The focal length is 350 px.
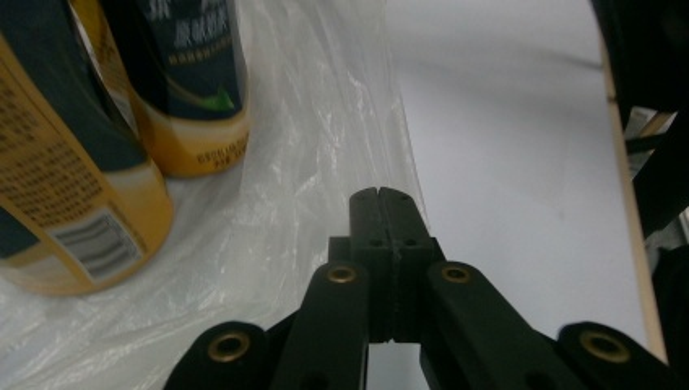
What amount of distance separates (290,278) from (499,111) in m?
0.174

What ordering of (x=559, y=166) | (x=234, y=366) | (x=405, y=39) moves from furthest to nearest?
1. (x=405, y=39)
2. (x=559, y=166)
3. (x=234, y=366)

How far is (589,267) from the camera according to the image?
17.1 centimetres

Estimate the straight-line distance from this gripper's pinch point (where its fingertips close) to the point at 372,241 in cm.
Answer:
3.0

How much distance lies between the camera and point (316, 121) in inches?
7.69

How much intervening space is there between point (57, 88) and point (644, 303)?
23.7cm

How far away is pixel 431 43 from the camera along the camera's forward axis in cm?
26.3

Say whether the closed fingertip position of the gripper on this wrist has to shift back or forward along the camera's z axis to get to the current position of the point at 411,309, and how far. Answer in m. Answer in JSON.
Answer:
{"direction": "back", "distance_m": 0.033}

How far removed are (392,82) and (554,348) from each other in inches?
7.63

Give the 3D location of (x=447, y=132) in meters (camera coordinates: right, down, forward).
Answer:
(0.061, -0.037, 0.210)

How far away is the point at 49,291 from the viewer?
119 millimetres

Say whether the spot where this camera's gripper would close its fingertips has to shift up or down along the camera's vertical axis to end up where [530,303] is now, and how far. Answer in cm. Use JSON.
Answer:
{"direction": "down", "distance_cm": 4.0}

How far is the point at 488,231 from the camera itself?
0.174 m

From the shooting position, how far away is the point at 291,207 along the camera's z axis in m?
0.164

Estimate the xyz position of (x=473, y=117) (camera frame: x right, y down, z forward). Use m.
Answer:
(0.081, -0.049, 0.221)

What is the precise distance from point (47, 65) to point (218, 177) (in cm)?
9.1

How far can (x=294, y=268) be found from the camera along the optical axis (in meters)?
0.144

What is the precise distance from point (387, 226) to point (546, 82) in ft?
0.773

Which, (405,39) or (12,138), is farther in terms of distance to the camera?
(405,39)

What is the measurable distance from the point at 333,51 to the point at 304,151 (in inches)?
3.34

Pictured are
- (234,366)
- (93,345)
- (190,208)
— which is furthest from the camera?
(190,208)

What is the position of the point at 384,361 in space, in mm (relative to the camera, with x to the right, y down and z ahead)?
(15, 63, 132)

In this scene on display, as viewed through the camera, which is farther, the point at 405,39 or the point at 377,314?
the point at 405,39

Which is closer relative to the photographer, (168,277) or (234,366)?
(234,366)

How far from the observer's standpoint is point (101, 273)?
122 millimetres

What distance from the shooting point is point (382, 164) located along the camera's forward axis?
18.6 centimetres

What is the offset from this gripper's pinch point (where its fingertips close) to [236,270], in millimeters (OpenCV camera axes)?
(-54, 23, 30)
